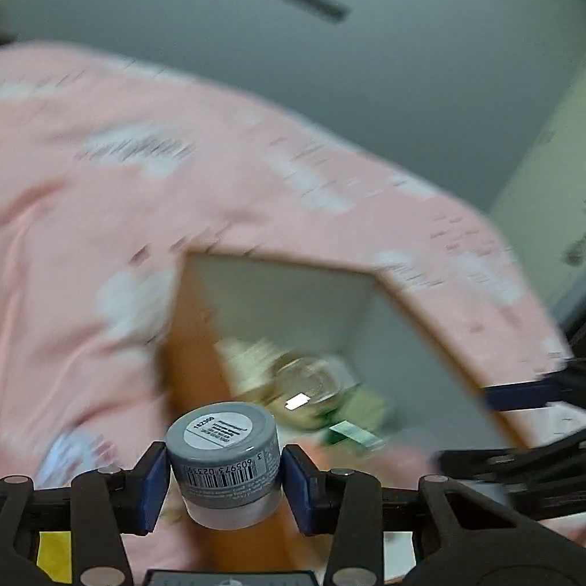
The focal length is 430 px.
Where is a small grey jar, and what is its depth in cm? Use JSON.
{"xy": [222, 462], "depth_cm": 12.2}
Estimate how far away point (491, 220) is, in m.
2.303
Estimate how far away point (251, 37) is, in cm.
162.3
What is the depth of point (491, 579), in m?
0.052
